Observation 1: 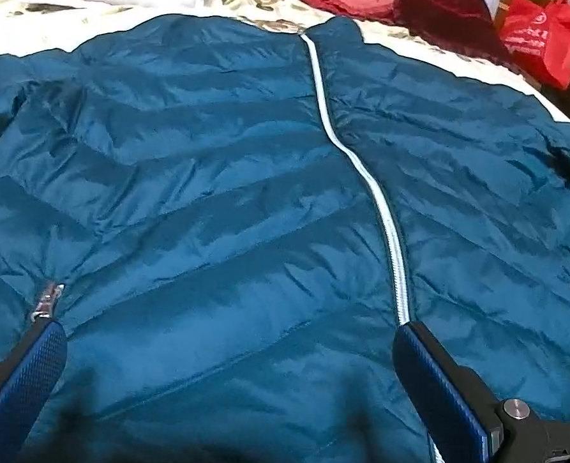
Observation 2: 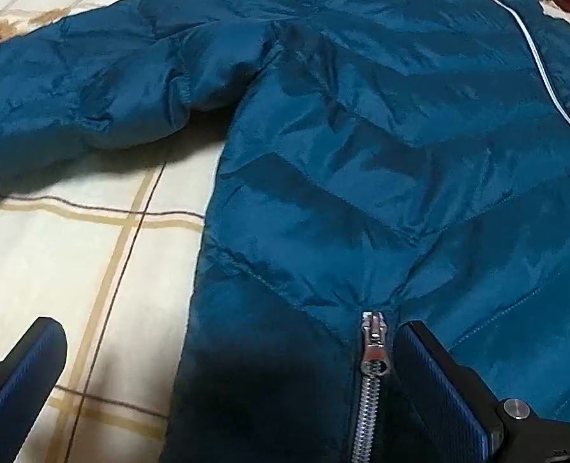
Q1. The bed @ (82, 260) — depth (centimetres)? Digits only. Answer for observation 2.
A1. 17.2

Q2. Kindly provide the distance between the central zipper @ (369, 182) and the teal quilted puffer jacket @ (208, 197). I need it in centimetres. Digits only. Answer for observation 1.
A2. 10.3

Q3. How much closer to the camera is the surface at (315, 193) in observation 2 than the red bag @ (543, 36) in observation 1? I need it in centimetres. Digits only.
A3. 81.6

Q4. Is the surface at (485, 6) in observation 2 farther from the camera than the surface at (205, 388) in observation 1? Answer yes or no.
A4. Yes

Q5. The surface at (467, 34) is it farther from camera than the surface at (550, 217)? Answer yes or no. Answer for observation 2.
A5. Yes

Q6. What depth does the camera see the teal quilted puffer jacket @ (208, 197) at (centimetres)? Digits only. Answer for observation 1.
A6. 22.0

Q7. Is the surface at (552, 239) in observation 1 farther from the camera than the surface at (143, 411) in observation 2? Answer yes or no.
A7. Yes

